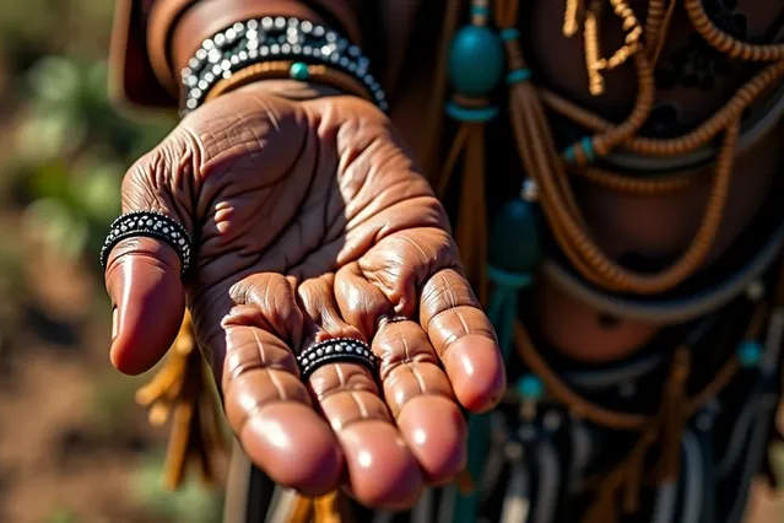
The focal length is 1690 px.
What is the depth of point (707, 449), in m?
0.750
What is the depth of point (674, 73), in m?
0.672
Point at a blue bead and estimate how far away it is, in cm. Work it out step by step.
Pixel: (476, 61)
Edges: (474, 96), (477, 26)
Size in pixels = sqrt((477 - 474)^2 + (96 - 26)^2) = 70 px
True size: about 2.8 cm
Depth = focal length * true size / size in pixels = 1690 * 2.8 / 70 = 67.6 cm
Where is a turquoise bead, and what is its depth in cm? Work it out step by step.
Pixel: (517, 237)
Edges: (513, 271), (520, 199)
Size in pixels = sqrt((520 - 513)^2 + (271 - 199)^2) = 72 px
True size: about 2.9 cm
Depth = focal length * true size / size in pixels = 1690 * 2.9 / 72 = 68.1 cm
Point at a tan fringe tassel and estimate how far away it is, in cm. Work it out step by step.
Pixel: (470, 203)
Edges: (464, 124), (482, 303)
Size in pixels = sqrt((482 - 464)^2 + (303 - 124)^2) = 180 px
True size: about 7.3 cm
Depth = focal length * true size / size in pixels = 1690 * 7.3 / 180 = 68.5 cm
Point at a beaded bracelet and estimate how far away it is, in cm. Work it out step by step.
Pixel: (275, 50)
Edges: (189, 60), (361, 53)
Size in pixels = sqrt((361 - 189)^2 + (60 - 53)^2) = 172 px
True size: about 6.7 cm
Depth = focal length * true size / size in pixels = 1690 * 6.7 / 172 = 65.8 cm
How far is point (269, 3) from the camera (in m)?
0.668
